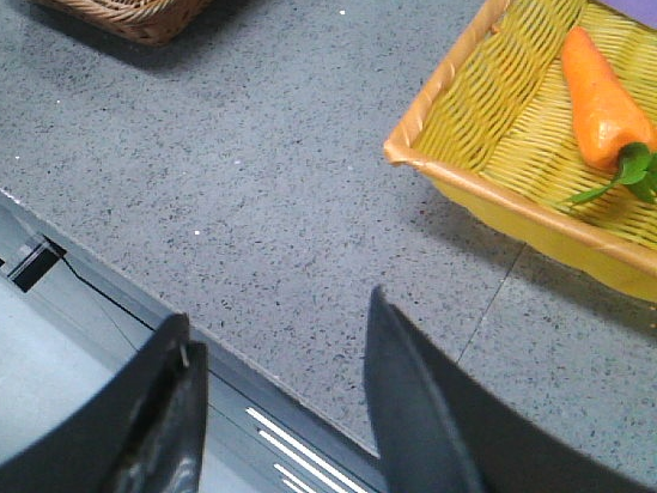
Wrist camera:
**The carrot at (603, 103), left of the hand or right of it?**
To grasp the carrot at (603, 103), the jaws have to slide right.

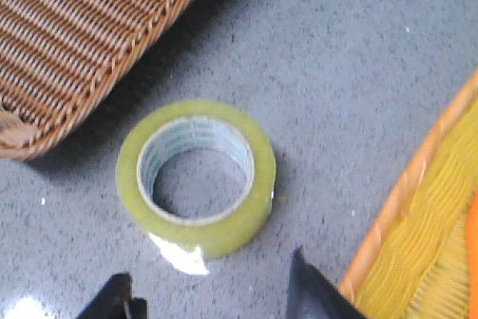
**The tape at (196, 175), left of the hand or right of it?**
To grasp the tape at (196, 175), the jaws have to slide left.

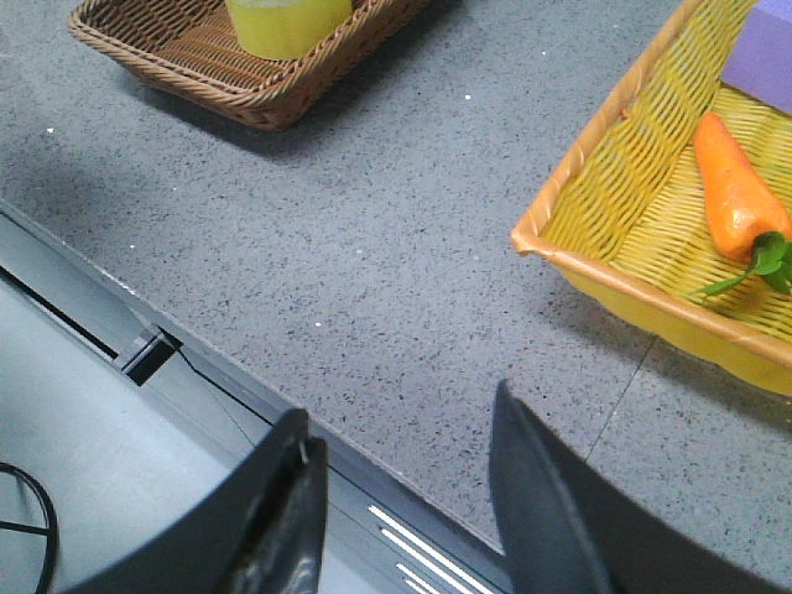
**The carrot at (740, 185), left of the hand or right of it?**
To grasp the carrot at (740, 185), the jaws have to slide right.

